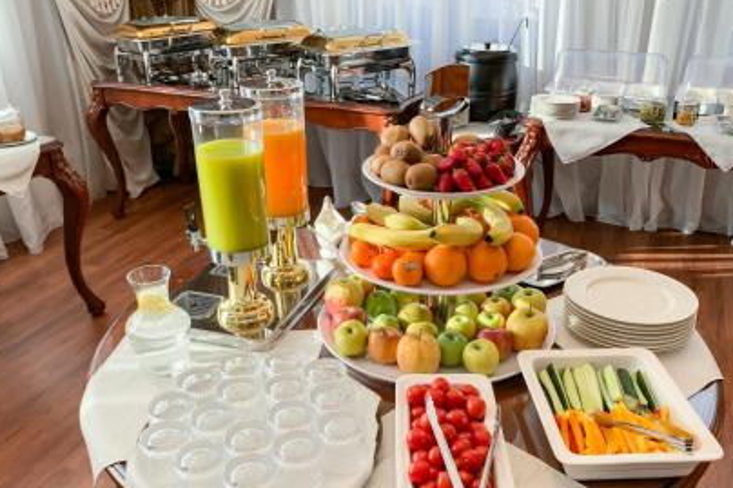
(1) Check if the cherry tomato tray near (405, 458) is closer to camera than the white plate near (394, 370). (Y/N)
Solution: Y
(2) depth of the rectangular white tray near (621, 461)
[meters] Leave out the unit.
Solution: 1.55
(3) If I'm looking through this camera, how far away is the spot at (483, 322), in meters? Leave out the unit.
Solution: 1.88
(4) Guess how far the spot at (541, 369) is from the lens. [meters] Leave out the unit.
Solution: 1.76
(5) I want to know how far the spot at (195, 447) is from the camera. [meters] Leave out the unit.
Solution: 1.58
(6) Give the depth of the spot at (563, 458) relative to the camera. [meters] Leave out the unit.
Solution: 1.56
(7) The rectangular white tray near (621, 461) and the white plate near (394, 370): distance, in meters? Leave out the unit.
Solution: 0.45
